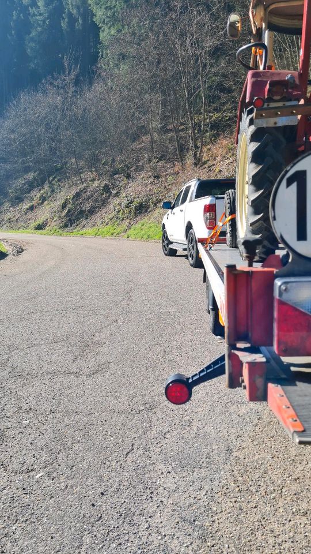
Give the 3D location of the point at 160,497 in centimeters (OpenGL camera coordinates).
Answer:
(3, -121, -270)

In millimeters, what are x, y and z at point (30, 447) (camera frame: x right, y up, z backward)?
(-853, -1165, -3365)

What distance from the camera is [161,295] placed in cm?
836

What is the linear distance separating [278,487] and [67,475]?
4.09ft

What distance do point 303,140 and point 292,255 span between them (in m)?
1.71

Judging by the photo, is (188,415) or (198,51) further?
(198,51)

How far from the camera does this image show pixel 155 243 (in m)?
21.3

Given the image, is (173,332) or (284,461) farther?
(173,332)

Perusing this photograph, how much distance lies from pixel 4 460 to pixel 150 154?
3240 cm

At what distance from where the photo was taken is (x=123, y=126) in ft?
118

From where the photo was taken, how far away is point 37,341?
19.5 feet

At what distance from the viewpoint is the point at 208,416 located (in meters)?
3.66

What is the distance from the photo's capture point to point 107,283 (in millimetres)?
10086

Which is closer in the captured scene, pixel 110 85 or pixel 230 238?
pixel 230 238

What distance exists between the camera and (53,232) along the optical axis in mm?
38062

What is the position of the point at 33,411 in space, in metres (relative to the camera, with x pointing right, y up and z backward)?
(-0.98, -1.08, -3.96)

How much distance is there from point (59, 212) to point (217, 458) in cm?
3934

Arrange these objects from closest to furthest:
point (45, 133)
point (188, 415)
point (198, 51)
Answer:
point (188, 415) → point (198, 51) → point (45, 133)

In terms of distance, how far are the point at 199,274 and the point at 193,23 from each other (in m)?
20.3

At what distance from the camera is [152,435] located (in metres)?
3.43

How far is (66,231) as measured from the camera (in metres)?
37.2

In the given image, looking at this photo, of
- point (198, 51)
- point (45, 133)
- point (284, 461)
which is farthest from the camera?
point (45, 133)

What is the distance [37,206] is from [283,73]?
149 ft
